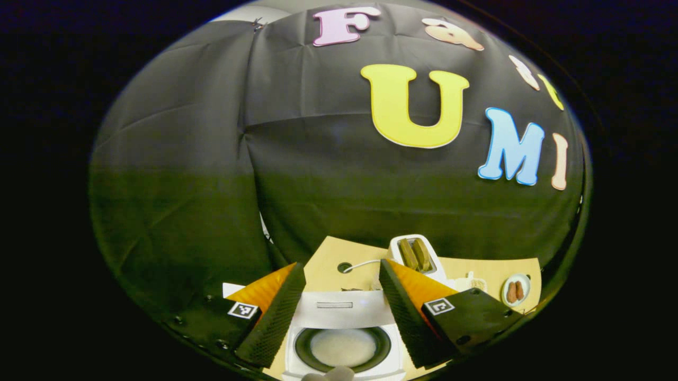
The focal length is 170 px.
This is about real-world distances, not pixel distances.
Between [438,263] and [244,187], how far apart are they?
32.84 inches

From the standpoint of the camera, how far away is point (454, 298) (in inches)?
2.40

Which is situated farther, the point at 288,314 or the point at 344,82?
the point at 344,82

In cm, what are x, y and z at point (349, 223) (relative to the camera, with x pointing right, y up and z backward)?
(4.7, -16.0, -72.7)

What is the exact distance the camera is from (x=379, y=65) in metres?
0.396

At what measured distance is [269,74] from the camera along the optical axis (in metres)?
0.496

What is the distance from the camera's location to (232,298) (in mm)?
72

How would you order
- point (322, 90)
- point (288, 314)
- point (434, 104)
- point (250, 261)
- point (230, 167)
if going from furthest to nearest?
point (250, 261), point (230, 167), point (322, 90), point (434, 104), point (288, 314)

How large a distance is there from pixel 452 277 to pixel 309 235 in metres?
0.704

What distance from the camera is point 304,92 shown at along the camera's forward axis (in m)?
0.512

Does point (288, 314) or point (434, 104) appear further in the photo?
point (434, 104)

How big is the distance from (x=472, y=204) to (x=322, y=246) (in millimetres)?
665

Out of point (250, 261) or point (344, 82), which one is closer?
point (344, 82)

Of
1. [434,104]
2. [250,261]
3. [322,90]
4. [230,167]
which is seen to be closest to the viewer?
[434,104]

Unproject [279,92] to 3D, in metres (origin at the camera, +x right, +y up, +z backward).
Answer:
(-0.232, 0.440, -0.530)

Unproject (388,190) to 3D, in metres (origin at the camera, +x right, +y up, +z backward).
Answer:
(0.184, 0.003, -0.603)

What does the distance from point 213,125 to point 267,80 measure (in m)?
0.301

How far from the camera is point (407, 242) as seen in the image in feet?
1.466

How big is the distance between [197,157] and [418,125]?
0.792m

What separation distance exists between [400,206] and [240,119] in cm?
80.1

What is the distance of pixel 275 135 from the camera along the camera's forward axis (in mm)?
621

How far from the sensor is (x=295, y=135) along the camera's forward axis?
1.973 feet

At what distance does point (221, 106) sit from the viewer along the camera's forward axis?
48.0 cm
